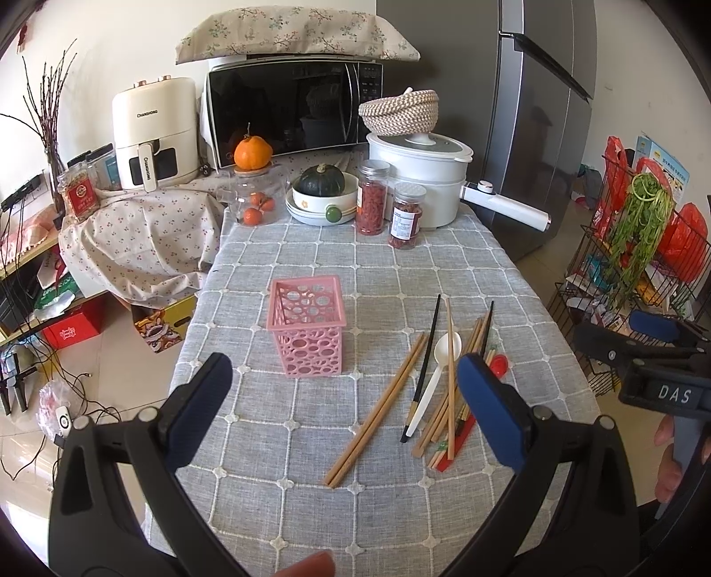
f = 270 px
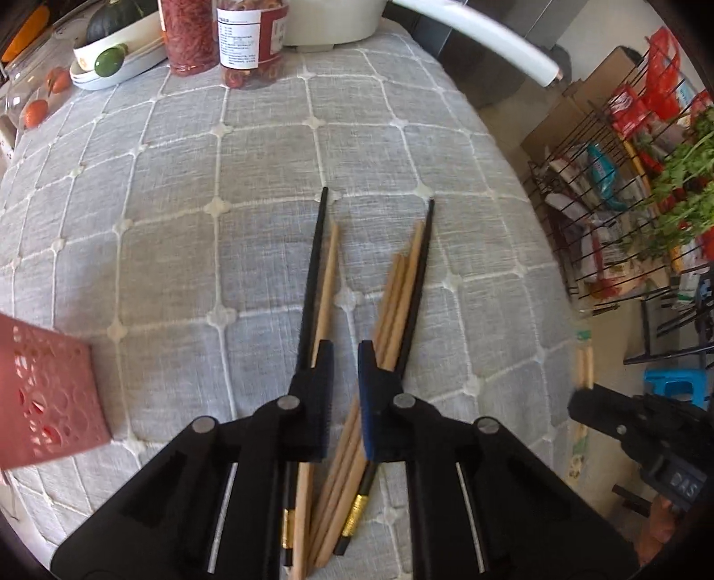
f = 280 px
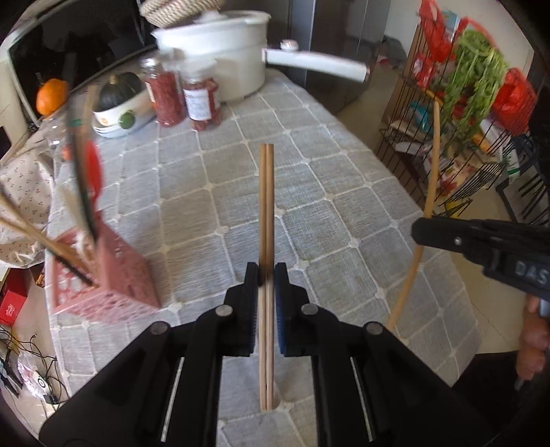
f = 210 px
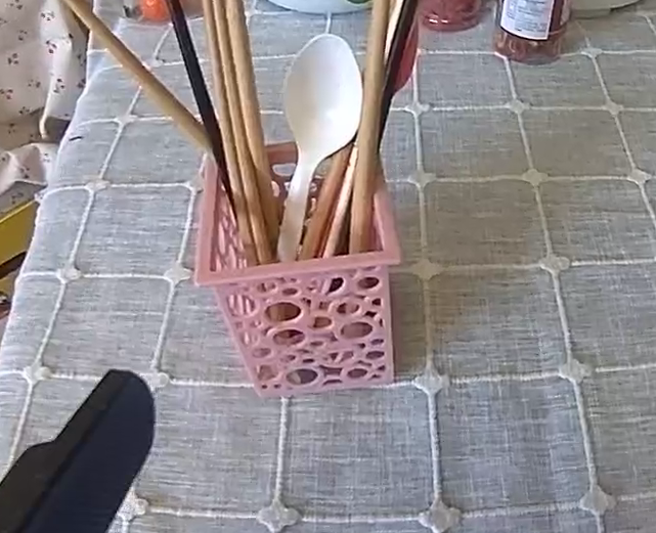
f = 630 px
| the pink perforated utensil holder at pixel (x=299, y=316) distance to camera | 256 millimeters |
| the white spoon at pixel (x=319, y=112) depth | 254 millimeters |
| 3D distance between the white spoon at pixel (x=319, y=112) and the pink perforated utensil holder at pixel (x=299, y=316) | 84 millimeters |
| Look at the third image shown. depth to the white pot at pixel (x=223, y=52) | 268 millimeters |
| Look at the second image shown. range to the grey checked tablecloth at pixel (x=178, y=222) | 147 millimeters |
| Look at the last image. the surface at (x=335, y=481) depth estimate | 277 millimeters |
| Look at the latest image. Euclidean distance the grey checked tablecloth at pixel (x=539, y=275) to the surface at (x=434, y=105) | 158 millimeters |
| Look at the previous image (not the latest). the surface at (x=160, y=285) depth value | 206 millimeters |
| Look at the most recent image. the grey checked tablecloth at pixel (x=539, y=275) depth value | 333 millimeters |
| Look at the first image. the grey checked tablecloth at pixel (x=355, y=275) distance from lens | 458 millimeters |
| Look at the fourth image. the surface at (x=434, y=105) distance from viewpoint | 429 millimeters |
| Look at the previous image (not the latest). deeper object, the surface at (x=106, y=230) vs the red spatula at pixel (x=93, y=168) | The surface at (x=106, y=230) |
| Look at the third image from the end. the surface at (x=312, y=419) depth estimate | 75 millimeters |
